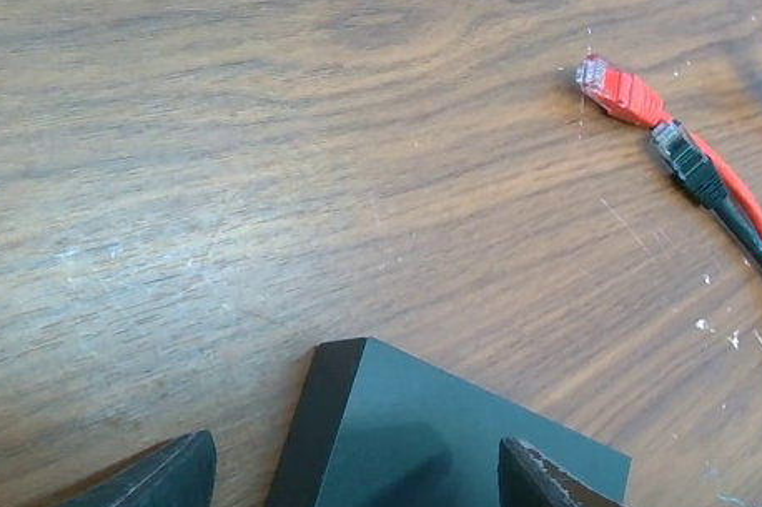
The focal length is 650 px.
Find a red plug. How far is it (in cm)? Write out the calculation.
Location: (618, 90)
Endpoints: (611, 115), (632, 75)
Size in the image = √((632 − 611)² + (115 − 75)²) = 45 px
Real size ≈ 1.6 cm
Depth = focal length × real size ÷ size in the image = 650 × 1.6 ÷ 45 = 23.1 cm
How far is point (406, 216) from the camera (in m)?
0.188
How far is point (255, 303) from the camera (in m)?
0.161
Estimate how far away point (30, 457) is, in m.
0.133
